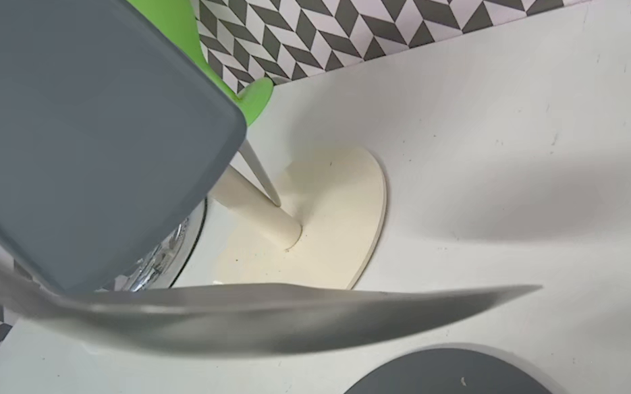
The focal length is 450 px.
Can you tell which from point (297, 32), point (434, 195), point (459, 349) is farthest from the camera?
point (297, 32)

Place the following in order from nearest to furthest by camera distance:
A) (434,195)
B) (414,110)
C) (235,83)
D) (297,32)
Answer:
(434,195) → (414,110) → (297,32) → (235,83)

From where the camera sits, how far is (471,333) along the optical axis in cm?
18.3

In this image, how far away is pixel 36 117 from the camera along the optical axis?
0.164 metres

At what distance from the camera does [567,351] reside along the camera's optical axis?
154mm

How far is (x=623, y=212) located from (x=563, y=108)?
0.229 feet

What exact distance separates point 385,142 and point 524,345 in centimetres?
15.9

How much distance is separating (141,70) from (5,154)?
0.167 ft

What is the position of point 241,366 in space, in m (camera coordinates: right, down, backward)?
(-0.041, 0.092, -0.262)

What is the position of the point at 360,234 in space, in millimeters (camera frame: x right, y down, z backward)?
(27, 21, -256)

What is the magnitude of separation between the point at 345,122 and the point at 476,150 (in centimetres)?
11.7

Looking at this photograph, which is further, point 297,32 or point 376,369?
point 297,32

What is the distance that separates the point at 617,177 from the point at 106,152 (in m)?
0.202

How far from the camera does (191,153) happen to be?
0.174 m

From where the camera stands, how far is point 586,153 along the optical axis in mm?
199

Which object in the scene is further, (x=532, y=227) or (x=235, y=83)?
(x=235, y=83)

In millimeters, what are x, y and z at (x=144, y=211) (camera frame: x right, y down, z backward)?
(-61, 6, -178)

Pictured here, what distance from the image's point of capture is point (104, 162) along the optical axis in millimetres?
170

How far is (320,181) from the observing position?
0.308 meters

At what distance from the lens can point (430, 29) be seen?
0.338 meters

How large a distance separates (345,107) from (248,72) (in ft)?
0.566

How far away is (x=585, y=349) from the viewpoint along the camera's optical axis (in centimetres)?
15.0

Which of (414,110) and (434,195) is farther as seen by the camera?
(414,110)
